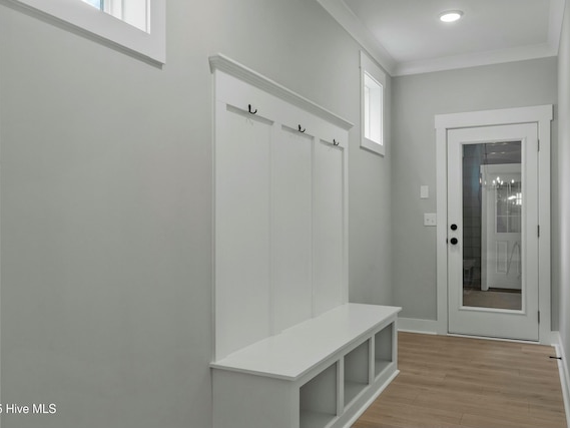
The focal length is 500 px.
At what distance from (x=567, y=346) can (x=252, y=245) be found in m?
2.18

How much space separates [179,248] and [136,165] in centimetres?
39

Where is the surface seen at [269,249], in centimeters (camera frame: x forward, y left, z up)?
(267, 8, -19)

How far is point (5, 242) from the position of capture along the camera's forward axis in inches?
51.7

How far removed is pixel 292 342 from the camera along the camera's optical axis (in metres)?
2.59

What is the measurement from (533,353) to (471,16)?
9.16 ft

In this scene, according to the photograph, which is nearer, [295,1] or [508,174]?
[295,1]

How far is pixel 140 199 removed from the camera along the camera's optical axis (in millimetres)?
1797

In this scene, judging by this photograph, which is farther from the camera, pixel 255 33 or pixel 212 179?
pixel 255 33

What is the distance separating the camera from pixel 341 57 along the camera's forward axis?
3.77 metres

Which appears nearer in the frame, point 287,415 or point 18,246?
point 18,246

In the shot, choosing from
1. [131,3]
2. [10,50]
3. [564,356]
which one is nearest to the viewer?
[10,50]

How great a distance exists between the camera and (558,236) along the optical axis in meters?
4.42

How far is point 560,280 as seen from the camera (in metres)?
4.07

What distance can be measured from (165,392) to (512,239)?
3.80 m

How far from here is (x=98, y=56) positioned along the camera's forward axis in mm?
1615

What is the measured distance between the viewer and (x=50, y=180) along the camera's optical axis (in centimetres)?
144

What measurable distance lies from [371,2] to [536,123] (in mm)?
2058

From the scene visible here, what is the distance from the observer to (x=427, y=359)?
13.2 feet

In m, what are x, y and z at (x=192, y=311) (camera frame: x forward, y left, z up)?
(2.06, 0.38, -0.40)

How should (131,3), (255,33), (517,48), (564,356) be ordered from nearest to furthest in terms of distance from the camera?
(131,3)
(255,33)
(564,356)
(517,48)

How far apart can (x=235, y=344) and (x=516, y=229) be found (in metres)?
3.35

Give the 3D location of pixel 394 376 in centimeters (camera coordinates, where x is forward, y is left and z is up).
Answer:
(353, -77, -115)
